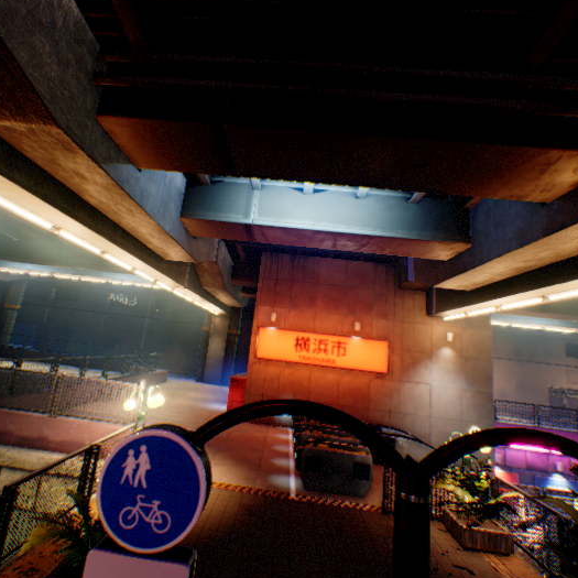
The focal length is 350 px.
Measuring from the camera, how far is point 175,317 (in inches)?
1809

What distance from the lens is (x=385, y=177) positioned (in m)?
7.85

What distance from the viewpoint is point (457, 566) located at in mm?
7398

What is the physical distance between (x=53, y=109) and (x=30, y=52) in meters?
0.81

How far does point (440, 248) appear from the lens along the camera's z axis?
12344mm

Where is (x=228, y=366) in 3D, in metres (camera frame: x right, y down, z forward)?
(-5.52, 6.77, 31.87)

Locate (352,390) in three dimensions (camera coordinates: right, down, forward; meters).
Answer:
(3.15, 5.01, 18.33)

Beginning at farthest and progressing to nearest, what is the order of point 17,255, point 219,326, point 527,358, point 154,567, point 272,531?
point 527,358, point 219,326, point 17,255, point 272,531, point 154,567

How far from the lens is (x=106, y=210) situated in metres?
9.31

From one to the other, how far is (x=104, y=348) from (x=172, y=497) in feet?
154

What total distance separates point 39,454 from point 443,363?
1717 cm

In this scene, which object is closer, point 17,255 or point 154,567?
point 154,567

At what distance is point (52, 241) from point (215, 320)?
14.4m

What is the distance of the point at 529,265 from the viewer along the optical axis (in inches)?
415

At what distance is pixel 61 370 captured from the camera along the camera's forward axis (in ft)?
91.3

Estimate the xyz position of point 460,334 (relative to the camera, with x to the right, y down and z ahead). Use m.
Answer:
(8.77, 2.23, 18.83)

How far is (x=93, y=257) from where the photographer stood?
23.0 m

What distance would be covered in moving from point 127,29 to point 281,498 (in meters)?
10.9

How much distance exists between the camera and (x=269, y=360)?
1852 cm

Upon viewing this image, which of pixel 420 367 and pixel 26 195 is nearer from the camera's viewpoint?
pixel 26 195

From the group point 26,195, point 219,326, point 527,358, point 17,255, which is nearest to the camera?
point 26,195

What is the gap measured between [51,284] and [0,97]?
154 feet

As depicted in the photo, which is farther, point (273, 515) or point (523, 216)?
point (523, 216)
